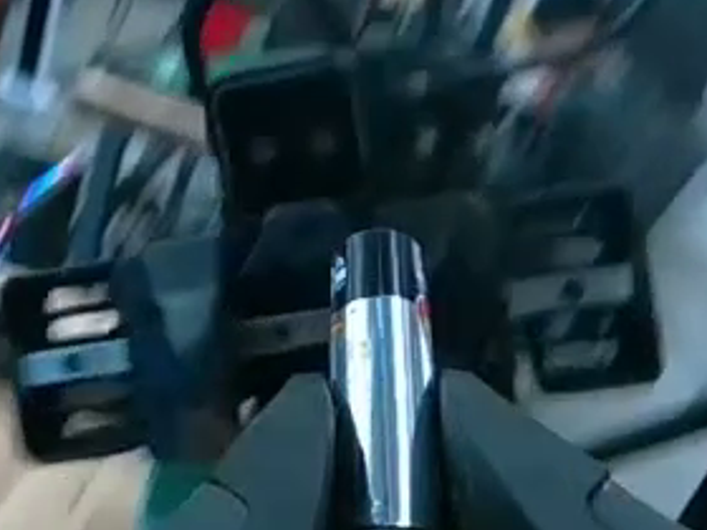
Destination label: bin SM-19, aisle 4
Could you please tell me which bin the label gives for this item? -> SM-19
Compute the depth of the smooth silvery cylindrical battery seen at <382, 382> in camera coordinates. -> 97 mm
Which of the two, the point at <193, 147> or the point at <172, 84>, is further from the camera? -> the point at <172, 84>
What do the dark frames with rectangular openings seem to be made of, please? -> Black plastic
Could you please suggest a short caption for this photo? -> Shiny cylinder between gripper fingers
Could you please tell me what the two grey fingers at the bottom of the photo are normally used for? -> They are normally used for gripping and holding objects.
